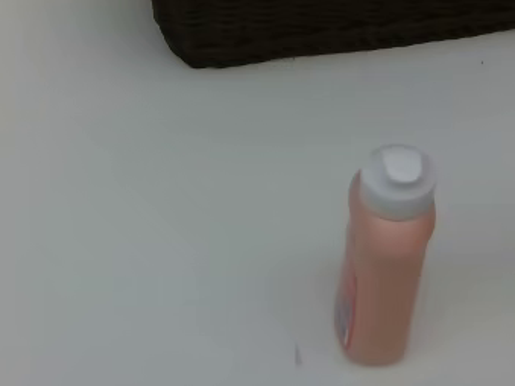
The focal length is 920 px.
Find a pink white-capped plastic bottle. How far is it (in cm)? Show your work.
Pixel: (388, 260)
Edge pixels: (345, 250), (424, 260)
Span in pixels = sqrt((424 - 345)**2 + (260 - 250)**2) = 80 px
Physical span ~ 3.1 cm
Depth = focal length * physical span / span in pixels = 920 * 3.1 / 80 = 35.6 cm
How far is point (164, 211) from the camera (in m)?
0.492
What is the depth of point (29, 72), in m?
0.570
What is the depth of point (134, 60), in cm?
57.3
